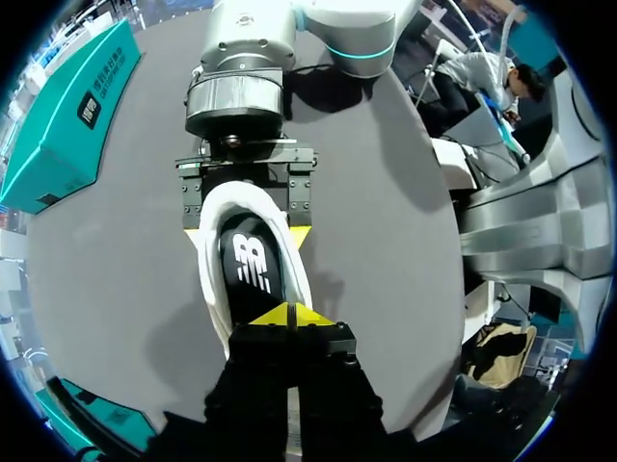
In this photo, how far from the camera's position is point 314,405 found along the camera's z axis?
0.156 ft

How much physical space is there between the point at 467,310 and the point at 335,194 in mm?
736

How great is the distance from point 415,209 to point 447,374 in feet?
1.163

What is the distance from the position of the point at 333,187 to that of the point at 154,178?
0.246m

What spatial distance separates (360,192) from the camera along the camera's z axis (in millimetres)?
269

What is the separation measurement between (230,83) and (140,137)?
257 millimetres

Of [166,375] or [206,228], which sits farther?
[166,375]

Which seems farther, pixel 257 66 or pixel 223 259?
pixel 223 259

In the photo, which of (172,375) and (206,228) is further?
(172,375)

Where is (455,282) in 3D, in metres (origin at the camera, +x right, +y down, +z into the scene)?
(0.278, 0.094, 0.283)

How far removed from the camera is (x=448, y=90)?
769 mm

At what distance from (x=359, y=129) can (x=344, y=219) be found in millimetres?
154

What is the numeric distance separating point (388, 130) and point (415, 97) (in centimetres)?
148.6

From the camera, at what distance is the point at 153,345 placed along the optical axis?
0.612 feet

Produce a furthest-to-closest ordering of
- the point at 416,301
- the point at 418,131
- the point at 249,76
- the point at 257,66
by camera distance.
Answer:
1. the point at 418,131
2. the point at 416,301
3. the point at 257,66
4. the point at 249,76

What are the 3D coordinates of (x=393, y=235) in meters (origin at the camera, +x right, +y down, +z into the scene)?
(0.131, 0.007, 0.270)

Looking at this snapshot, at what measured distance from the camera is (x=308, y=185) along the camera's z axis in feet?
0.601

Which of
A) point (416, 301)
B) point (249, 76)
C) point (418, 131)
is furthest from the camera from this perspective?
point (418, 131)

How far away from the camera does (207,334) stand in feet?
0.677

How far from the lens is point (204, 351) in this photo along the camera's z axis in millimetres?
201

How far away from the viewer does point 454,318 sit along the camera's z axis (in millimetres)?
274

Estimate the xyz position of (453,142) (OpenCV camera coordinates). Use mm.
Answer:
(653, -377, 637)

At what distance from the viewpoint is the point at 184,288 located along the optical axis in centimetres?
21.0
